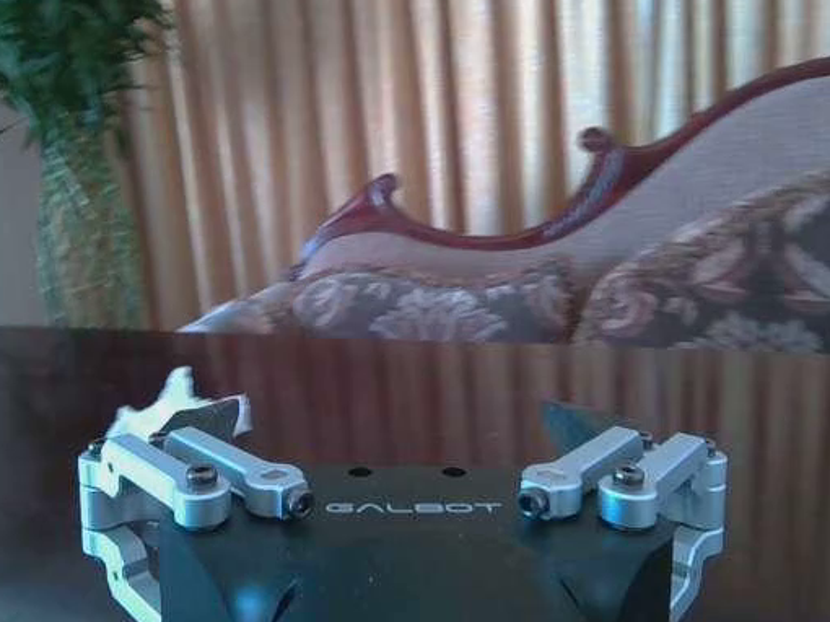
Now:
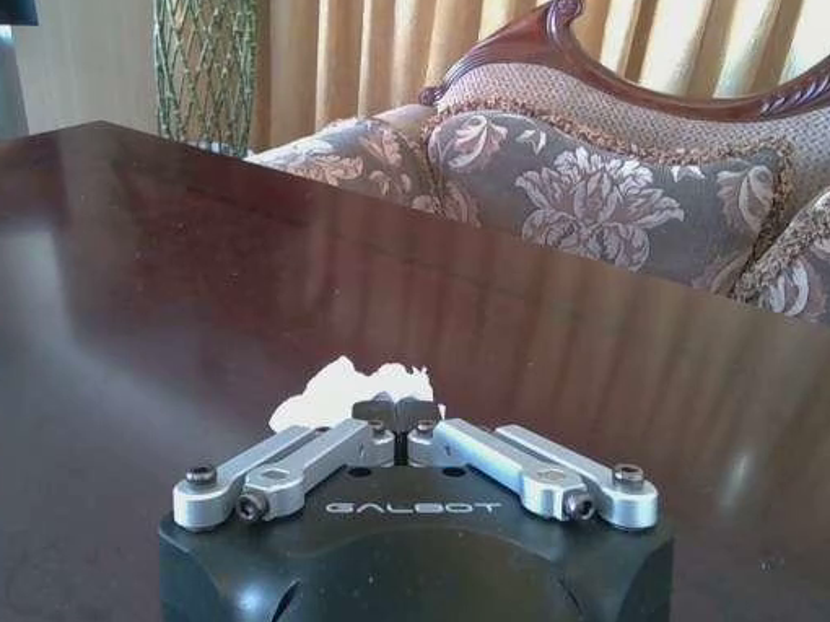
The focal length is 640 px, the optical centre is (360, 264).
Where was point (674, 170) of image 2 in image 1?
[491, 291]
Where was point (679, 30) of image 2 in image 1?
[484, 187]
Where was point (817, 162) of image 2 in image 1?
[590, 265]
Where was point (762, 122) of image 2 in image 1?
[548, 244]
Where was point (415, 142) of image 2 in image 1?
[283, 312]
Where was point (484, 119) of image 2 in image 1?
[335, 282]
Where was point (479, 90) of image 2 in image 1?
[329, 260]
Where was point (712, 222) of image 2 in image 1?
[527, 325]
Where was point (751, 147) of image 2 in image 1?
[542, 263]
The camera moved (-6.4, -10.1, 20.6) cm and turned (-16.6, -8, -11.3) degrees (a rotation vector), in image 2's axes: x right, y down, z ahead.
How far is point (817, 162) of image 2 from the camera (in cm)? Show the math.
Match in image 1: (590, 265)
Lens distortion: small
Corrected for the turn = (590, 265) rotated by (16.6, 8, 11.3) degrees = (721, 129)
Parallax in x = 721 - 817 = -96 px
Pixels from centre = 721 - 360 = 361 px
Depth = (focal length * move right - pixels from centre * move ahead) / parallax = (640 * (-6.4) - 361 * 20.6) / (-96) = (-4096 - 7436.6) / (-96) = -11532.6 / (-96) = 120.1 cm
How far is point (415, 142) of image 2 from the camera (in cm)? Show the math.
Match in image 1: (283, 312)
Lens distortion: small
Corrected for the turn = (283, 312) rotated by (16.6, 8, 11.3) degrees = (383, 118)
Parallax in x = 383 - 415 = -32 px
Pixels from centre = 383 - 360 = 23 px
Depth = (focal length * move right - pixels from centre * move ahead) / parallax = (640 * (-6.4) - 23 * 20.6) / (-32) = (-4096 - 473.8) / (-32) = -4569.8 / (-32) = 142.8 cm
